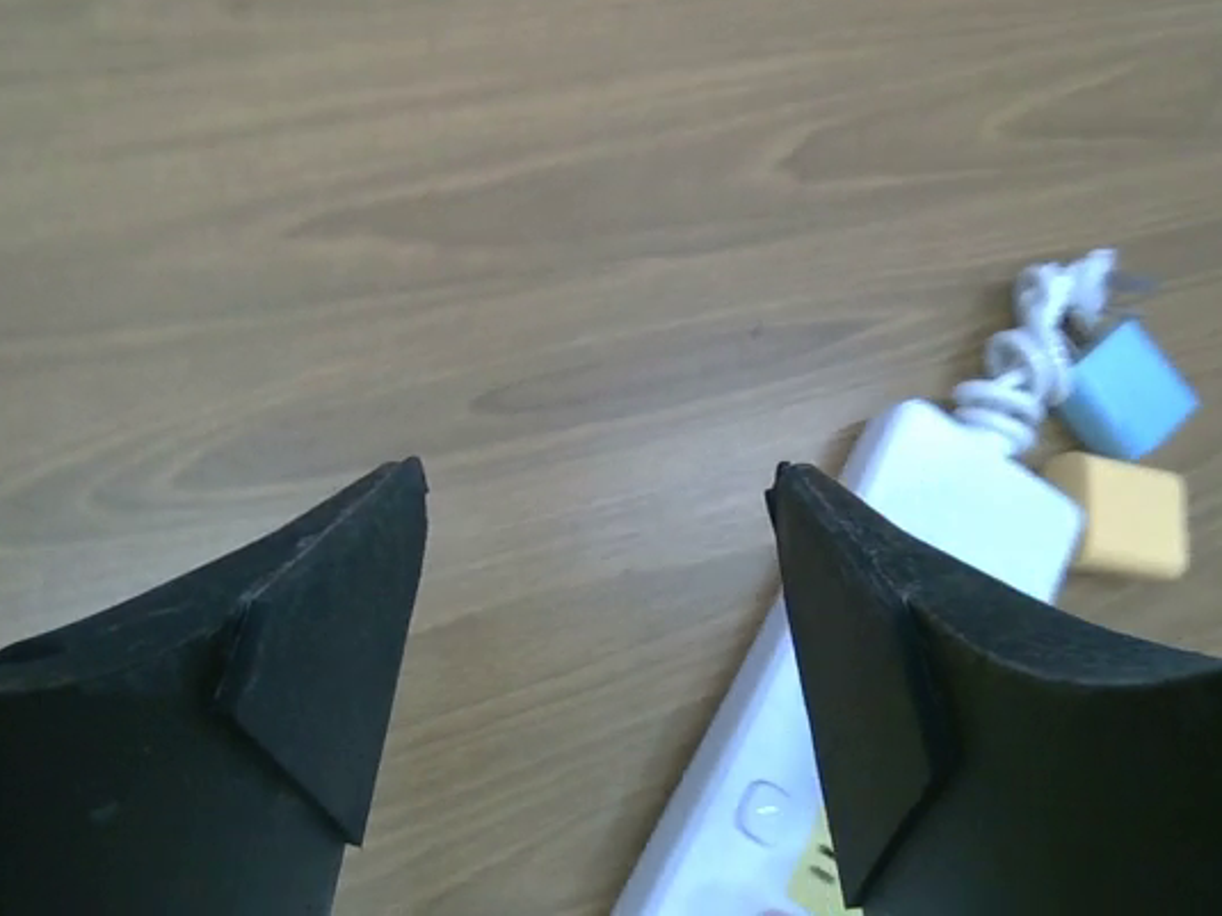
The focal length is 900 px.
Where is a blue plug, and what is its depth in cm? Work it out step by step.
Location: (1134, 400)
Edge pixels: (1074, 436), (1169, 361)
Size in pixels = √((1169 - 1074)² + (436 - 361)²) = 121 px
Actual size ≈ 4.8 cm
Depth = focal length × actual size / size in pixels = 900 × 4.8 / 121 = 35.7 cm
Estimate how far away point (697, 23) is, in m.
0.380
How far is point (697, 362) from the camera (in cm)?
33.7
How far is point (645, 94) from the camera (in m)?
0.365
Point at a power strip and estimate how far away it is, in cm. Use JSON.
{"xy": [743, 846], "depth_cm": 26.3}
